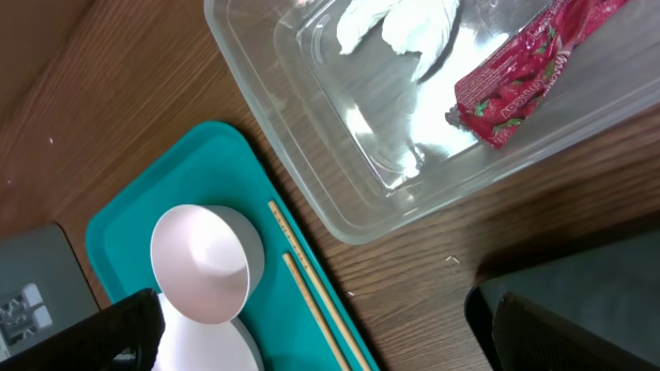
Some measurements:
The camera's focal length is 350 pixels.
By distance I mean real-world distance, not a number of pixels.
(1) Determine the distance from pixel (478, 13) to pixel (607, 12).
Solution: 73 millimeters
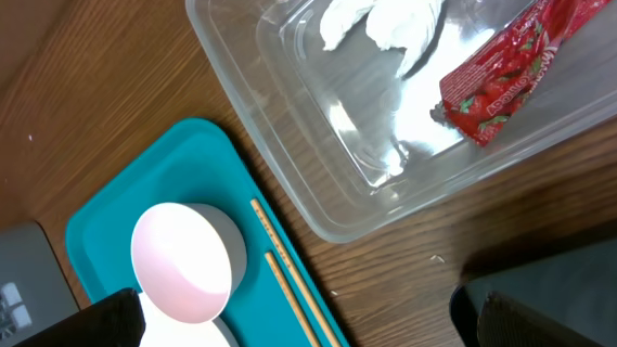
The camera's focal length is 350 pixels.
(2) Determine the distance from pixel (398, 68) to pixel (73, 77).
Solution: 384 millimeters
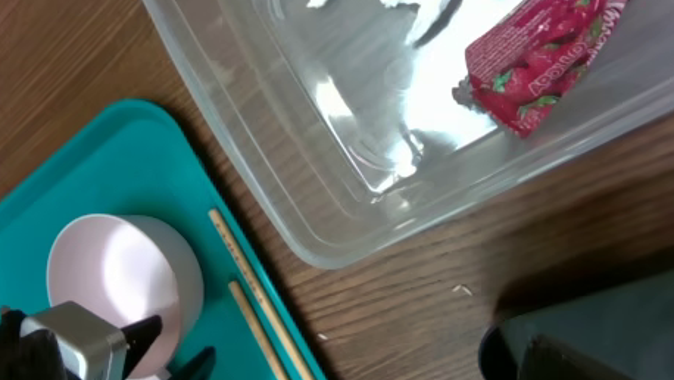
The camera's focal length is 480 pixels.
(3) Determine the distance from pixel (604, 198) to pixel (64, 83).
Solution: 380 millimeters
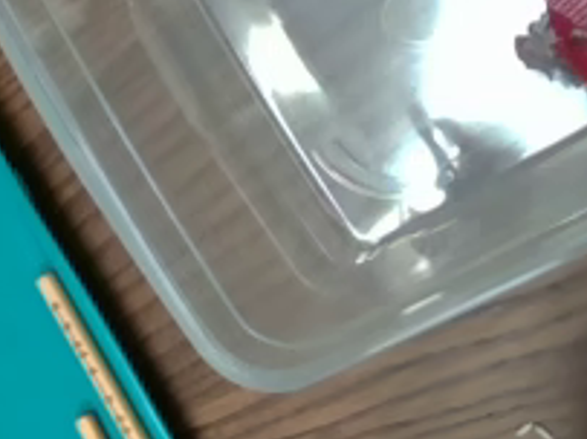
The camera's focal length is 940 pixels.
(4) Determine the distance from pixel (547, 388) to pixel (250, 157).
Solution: 114 millimeters
